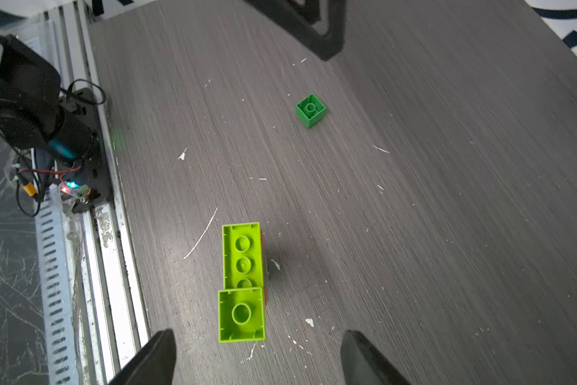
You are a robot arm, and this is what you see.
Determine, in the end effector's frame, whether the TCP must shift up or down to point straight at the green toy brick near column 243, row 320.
Down.
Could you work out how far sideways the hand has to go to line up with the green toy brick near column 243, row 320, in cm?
Left: 1.5 centimetres.
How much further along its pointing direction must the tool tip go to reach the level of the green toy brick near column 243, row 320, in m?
0.055 metres.
